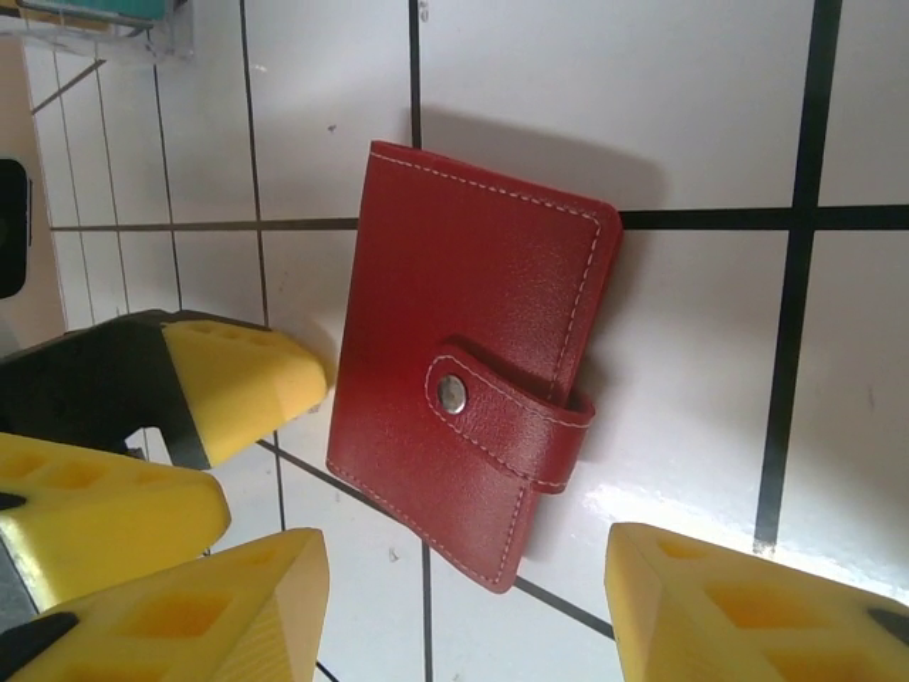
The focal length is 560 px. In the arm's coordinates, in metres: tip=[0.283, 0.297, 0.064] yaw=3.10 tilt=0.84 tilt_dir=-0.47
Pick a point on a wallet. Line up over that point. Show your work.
Wallet: at (462, 418)
Spot straight below the gripper: (627, 469)
Offset right in the picture: about -0.032 m
Offset up in the picture: about 0.011 m
Picture right, in the arm's axes = (cos(yaw), sin(yaw)) = (cos(3.10), sin(3.10)) = (-0.999, 0.042)
Picture up, in the arm's axes = (-sin(yaw), cos(yaw)) = (-0.042, -0.999)
Move = offset right * picture right + offset up * picture up = -0.032 * (-0.999, 0.042) + 0.011 * (-0.042, -0.999) = (0.032, -0.012) m
New position = tip + move = (0.283, 0.297) + (0.032, -0.012) = (0.315, 0.285) m
Distance to move = sqrt(0.032^2 + (-0.012)^2) = 0.034 m
Lined up before the move (within 0.02 m)? 0.034 >= 0.02, so no
